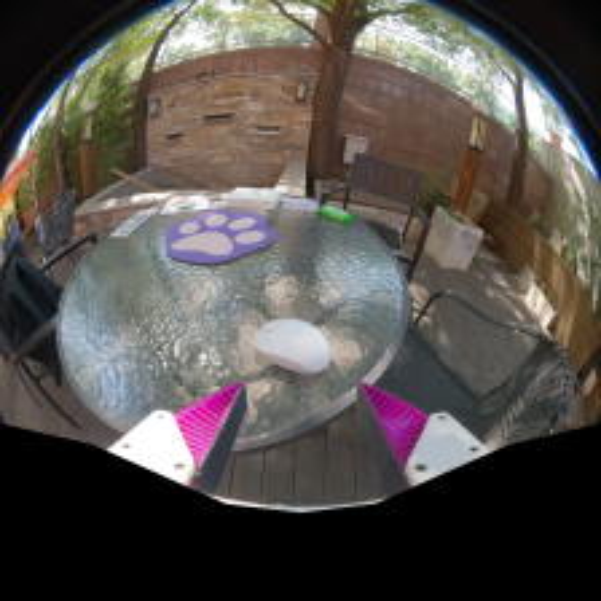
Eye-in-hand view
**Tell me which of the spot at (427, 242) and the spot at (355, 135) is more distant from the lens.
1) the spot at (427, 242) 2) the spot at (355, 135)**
2) the spot at (355, 135)

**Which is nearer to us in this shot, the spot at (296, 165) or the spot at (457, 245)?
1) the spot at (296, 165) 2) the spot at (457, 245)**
2) the spot at (457, 245)

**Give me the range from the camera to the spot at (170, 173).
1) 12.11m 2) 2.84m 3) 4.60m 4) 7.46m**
2) 2.84m

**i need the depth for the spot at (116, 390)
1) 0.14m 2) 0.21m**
2) 0.21m

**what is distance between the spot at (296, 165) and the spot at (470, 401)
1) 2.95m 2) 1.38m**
1) 2.95m

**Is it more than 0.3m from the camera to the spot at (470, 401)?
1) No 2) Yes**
2) Yes

